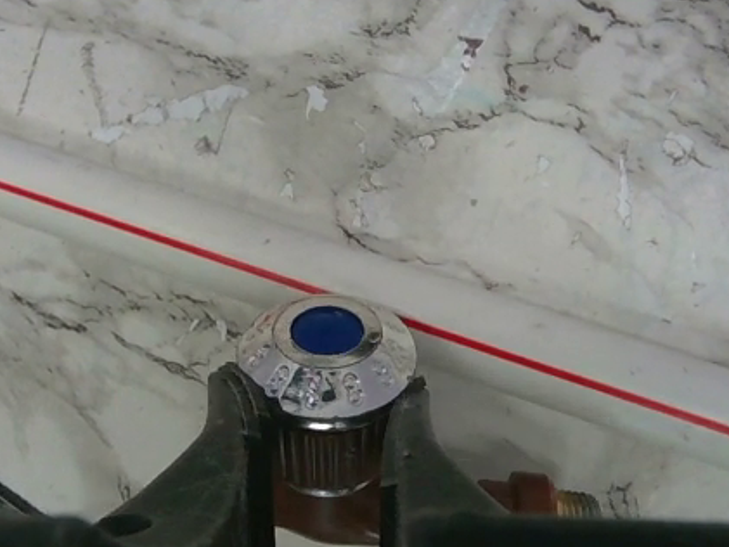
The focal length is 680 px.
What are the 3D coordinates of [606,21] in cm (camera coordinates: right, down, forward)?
(6.4, -6.7, 18.3)

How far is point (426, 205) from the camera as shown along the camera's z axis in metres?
0.199

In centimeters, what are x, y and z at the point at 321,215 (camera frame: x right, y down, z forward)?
(-1.3, -1.7, 20.6)

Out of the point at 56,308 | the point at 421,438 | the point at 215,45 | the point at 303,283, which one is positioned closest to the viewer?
the point at 421,438

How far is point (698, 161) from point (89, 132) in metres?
0.183

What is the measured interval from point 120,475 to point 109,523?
17.3 cm

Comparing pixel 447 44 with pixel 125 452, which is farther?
pixel 125 452

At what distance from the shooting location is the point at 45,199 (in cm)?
19.7

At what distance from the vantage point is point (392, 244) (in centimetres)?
20.2

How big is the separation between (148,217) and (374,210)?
65 mm

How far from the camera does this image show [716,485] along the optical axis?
7.39 inches

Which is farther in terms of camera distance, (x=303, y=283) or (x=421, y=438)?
(x=303, y=283)

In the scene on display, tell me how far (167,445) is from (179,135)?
0.336 ft

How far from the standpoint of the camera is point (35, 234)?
22.9 centimetres

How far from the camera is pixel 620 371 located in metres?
0.169

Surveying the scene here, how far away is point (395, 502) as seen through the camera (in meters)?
0.084

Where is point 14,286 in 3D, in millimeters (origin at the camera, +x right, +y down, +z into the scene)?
(-121, 5, 234)

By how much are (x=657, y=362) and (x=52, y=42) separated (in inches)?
8.09

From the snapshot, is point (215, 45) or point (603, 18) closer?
point (603, 18)

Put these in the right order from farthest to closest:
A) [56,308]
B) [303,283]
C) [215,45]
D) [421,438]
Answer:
[56,308], [215,45], [303,283], [421,438]

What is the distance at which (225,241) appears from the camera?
0.188 metres

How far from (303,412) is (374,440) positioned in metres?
0.017

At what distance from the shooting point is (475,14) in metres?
0.191
